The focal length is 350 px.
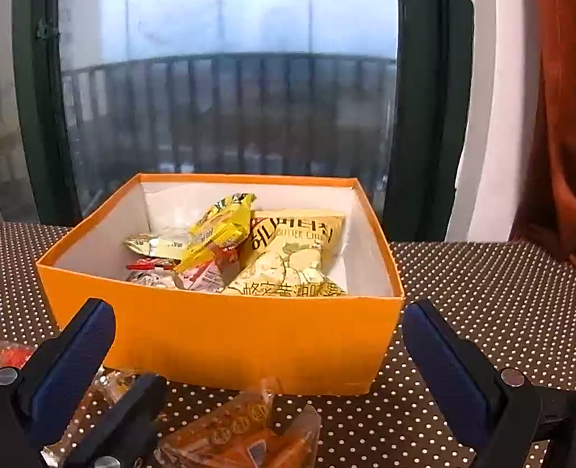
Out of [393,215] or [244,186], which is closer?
[244,186]

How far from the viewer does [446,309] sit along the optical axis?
37.7 centimetres

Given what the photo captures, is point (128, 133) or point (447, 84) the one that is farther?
point (128, 133)

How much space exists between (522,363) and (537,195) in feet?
1.101

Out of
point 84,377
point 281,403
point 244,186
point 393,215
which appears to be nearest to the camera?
point 84,377

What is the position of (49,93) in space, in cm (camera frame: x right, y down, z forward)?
(-49.6, -28.6, 55.4)

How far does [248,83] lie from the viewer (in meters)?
0.591

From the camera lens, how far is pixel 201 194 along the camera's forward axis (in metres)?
0.440

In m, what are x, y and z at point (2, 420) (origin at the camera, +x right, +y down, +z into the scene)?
(-0.059, 0.042, 0.047)

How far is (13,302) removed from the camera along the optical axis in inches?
13.24

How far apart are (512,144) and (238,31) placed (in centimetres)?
51.6

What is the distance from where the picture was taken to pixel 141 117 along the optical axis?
24.37 inches

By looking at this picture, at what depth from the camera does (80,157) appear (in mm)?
659

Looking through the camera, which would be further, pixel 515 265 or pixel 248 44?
pixel 248 44

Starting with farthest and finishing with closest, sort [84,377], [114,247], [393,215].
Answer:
[393,215], [114,247], [84,377]

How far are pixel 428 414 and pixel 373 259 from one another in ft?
0.508

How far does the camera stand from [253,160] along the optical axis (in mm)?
666

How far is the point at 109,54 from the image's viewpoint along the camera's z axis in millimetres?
552

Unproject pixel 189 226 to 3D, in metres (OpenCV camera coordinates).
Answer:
(-0.134, -0.009, 0.463)

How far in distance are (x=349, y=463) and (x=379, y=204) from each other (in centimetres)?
55.7

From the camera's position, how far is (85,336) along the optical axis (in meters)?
0.085

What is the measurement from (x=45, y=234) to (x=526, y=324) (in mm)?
723

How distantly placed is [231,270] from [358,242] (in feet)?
0.470
